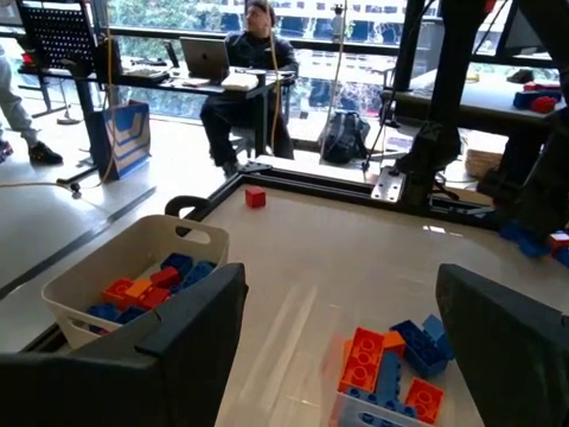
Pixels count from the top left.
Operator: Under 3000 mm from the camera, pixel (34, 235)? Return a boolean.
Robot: true
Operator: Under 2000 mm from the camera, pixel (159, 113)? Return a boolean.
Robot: false
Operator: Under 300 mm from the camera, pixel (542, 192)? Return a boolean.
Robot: false
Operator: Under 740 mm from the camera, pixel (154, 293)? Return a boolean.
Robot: true
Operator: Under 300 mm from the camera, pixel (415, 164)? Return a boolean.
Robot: false
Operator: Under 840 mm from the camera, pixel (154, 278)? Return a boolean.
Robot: true
